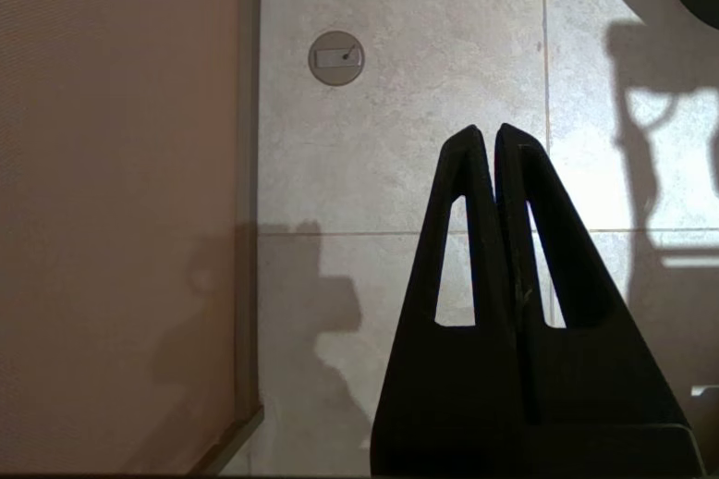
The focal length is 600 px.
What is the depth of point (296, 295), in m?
0.61
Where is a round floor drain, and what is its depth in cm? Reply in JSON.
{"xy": [335, 54], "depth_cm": 63.5}
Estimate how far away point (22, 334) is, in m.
0.29
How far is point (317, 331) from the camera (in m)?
0.61
